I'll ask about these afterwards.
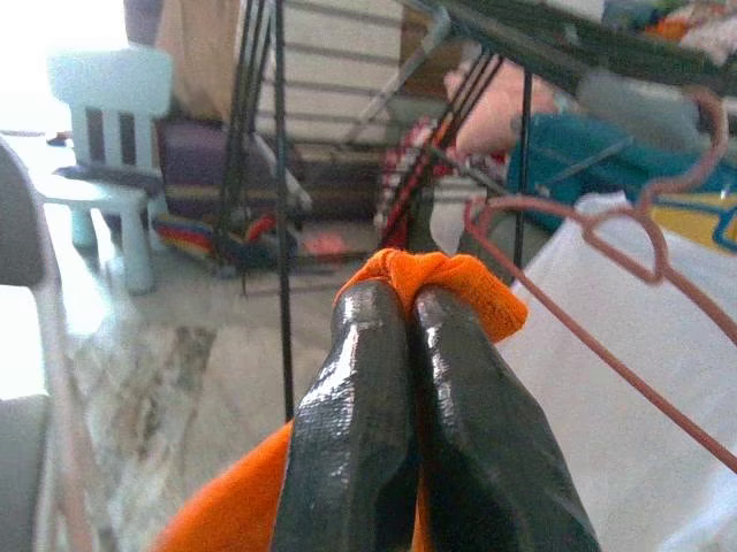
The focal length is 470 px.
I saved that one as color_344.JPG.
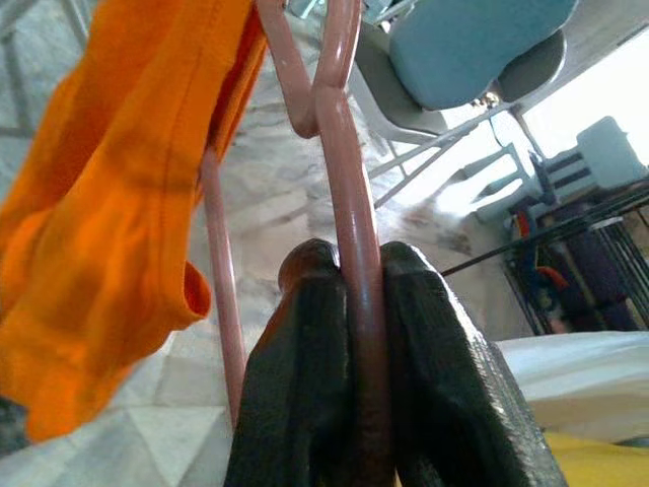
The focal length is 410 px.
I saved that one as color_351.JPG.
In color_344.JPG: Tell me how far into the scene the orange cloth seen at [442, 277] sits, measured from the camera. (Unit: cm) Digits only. 9
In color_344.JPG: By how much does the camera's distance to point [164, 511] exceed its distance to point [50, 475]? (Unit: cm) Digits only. 36
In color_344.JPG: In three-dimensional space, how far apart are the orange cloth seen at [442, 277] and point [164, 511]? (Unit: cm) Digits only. 90
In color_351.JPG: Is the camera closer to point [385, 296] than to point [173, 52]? yes
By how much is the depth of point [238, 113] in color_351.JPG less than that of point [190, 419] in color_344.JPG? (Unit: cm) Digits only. 77
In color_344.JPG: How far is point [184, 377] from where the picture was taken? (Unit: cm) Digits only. 105
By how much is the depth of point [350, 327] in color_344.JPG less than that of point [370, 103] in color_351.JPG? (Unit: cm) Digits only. 83
